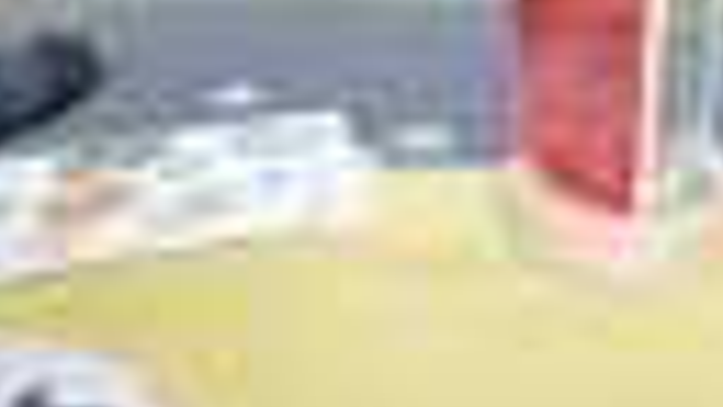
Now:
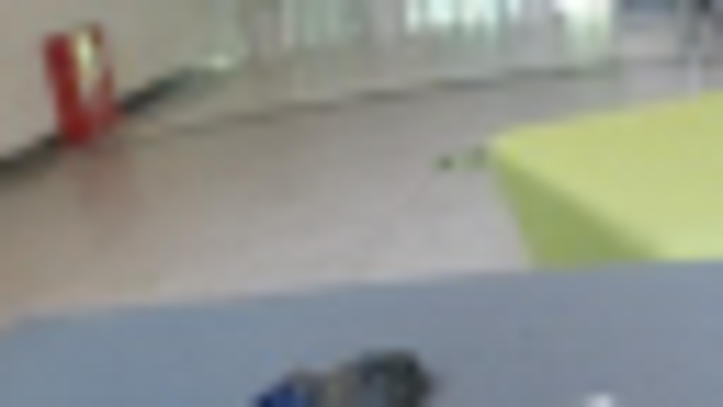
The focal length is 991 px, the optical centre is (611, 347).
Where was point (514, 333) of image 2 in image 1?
[198, 40]
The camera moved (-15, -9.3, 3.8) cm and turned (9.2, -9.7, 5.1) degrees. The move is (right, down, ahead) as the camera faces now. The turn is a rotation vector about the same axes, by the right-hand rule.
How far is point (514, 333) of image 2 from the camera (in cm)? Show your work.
In image 1: (198, 40)
Lens distortion: too large to triangulate
Depth by eye ≈ 79.1 cm
